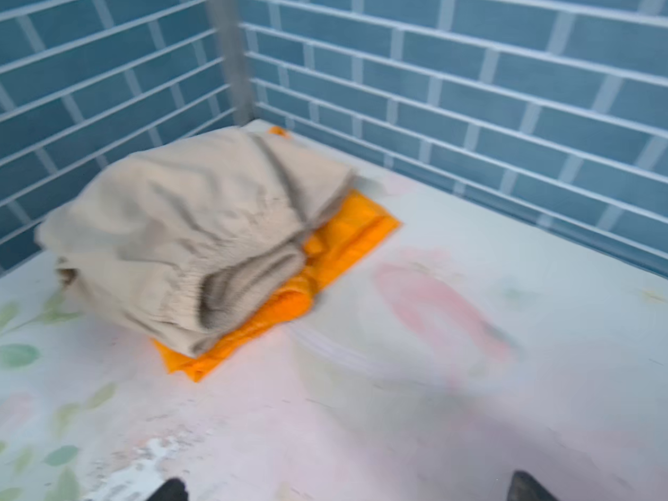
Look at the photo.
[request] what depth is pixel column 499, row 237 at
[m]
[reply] ~0.471 m
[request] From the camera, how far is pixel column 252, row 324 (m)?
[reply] ~0.375 m
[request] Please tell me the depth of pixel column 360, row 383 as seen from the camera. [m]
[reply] ~0.339 m
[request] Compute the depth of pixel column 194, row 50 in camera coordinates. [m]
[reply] ~0.608 m
